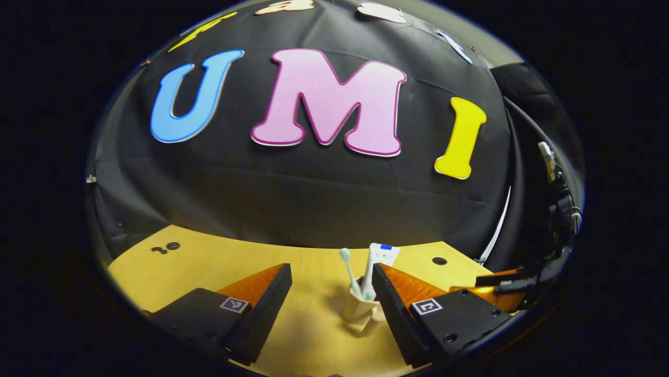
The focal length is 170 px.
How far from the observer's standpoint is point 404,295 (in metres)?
0.086

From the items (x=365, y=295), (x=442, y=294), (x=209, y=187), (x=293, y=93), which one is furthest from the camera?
(x=209, y=187)

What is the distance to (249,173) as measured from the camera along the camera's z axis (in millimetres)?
367

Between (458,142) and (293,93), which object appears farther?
(458,142)

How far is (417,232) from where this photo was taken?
19.72 inches

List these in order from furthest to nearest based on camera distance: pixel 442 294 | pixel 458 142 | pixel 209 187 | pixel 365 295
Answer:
1. pixel 458 142
2. pixel 209 187
3. pixel 365 295
4. pixel 442 294

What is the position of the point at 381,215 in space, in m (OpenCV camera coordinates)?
(0.139, 0.079, 0.466)

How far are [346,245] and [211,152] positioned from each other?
49.0 centimetres

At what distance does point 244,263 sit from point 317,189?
0.966 feet

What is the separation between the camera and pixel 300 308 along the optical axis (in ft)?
0.805

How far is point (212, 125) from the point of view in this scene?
294 millimetres

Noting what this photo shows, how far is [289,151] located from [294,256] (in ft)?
1.055

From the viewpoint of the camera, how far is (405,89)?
1.149 feet

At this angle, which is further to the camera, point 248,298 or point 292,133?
point 292,133

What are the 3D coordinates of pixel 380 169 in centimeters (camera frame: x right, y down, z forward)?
(11.9, -6.4, 41.4)

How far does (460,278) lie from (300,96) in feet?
2.241

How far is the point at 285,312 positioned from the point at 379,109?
0.543 meters

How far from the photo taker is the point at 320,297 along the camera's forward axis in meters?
0.284

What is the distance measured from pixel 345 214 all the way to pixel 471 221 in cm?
54.3

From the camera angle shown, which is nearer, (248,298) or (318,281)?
(248,298)

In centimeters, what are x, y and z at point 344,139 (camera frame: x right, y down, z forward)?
(2.5, -13.8, 37.3)

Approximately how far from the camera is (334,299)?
28.2 cm

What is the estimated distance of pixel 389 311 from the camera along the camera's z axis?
83 millimetres
